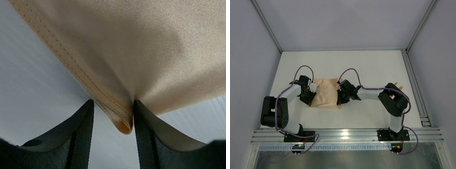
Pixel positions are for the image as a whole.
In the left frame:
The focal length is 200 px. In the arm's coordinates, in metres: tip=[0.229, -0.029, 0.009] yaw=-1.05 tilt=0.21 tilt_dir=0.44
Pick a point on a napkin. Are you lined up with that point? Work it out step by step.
Napkin: pixel (157, 22)
Going straight down, the gripper lands at: (112, 103)
Error right in the image ≈ 0.026 m
Error up in the image ≈ 0.063 m
Image right, in the arm's axes = (cos(yaw), sin(yaw)) = (cos(-1.05), sin(-1.05)) = (0.498, -0.867)
Image up, in the arm's axes = (-sin(yaw), cos(yaw)) = (0.867, 0.498)
Move = error right × image right + error up × image up = 0.026 × (0.498, -0.867) + 0.063 × (0.867, 0.498) = (0.068, 0.009) m
New position = tip + move = (0.229, -0.029) + (0.068, 0.009) = (0.297, -0.020) m
Length of the move = √(0.068² + 0.009²) = 0.069 m
Lined up (within 0.02 m)? 0.069 ≥ 0.02, so no
